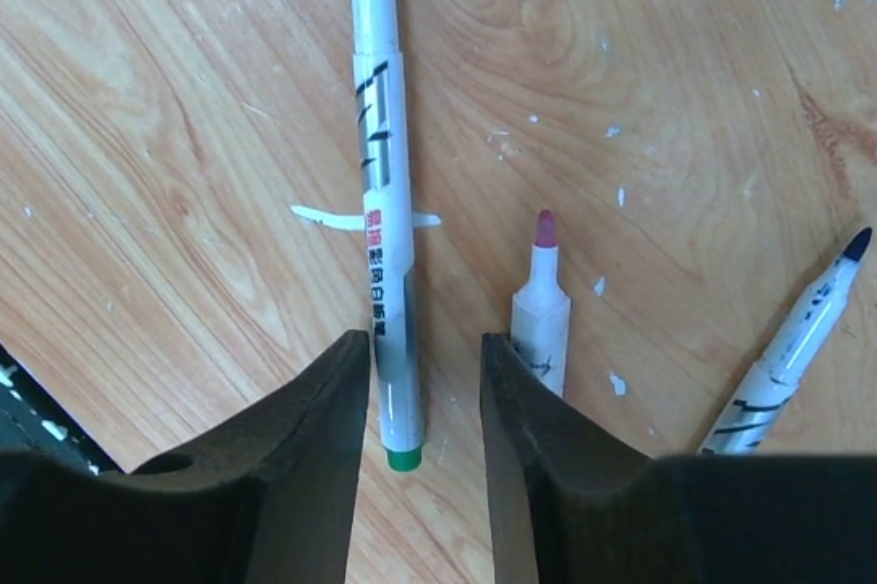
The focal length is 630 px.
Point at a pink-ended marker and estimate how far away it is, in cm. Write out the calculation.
Pixel: (540, 326)
Endpoints: (512, 300), (569, 304)
Size in the image = sqrt((569 - 512)^2 + (304 - 300)^2) = 57 px
Physical size ≈ 1.2 cm
Distance from the camera = focal length * physical size / size in the image = 630 * 1.2 / 57 = 13.3 cm
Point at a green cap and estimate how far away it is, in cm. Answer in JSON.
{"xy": [402, 461], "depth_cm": 15.6}
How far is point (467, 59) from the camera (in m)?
0.13
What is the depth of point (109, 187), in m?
0.15
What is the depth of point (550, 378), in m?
0.14
